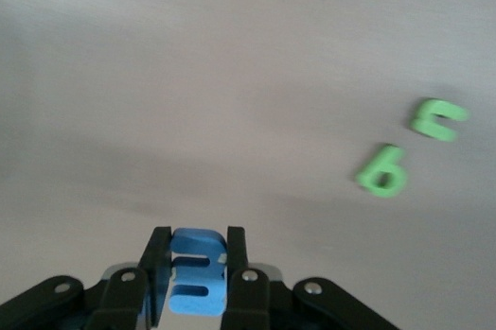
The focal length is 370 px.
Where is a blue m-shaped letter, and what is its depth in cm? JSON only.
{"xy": [197, 272], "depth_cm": 15.1}
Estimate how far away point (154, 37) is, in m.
0.235
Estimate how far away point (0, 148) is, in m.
0.258
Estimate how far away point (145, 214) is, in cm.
26.1
